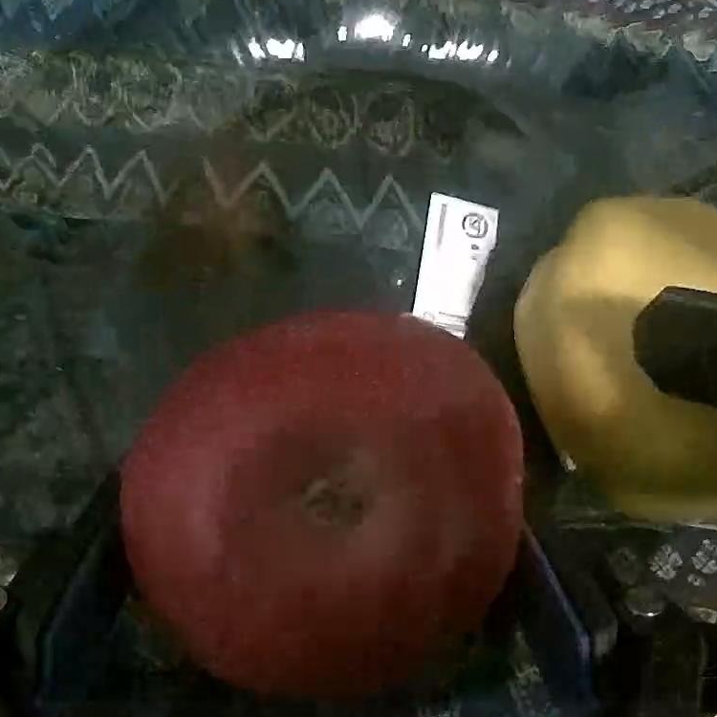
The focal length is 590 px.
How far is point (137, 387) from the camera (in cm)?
14.2
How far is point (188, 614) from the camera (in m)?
0.073
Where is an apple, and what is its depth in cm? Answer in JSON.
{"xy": [321, 497], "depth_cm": 7.5}
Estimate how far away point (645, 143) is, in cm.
15.8
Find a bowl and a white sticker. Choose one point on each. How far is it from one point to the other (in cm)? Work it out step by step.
Bowl: at (145, 0), depth ≈ 16.0 cm
White sticker: at (456, 267), depth ≈ 15.4 cm
Difference across the image ≈ 12.7 cm
Depth difference = 16.0 - 15.4 = 0.6 cm
Distance = sqrt(difference across the image^2 + depth difference^2) = sqrt(12.7^2 + 0.6^2) = 12.7 cm
